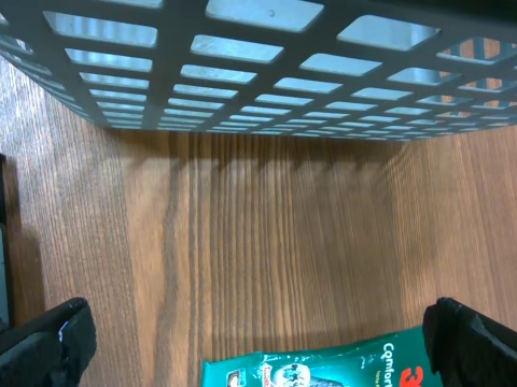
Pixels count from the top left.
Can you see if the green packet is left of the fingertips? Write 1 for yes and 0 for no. 0
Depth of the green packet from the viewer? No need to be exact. 344 mm
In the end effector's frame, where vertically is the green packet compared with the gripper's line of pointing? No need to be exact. down 229 mm
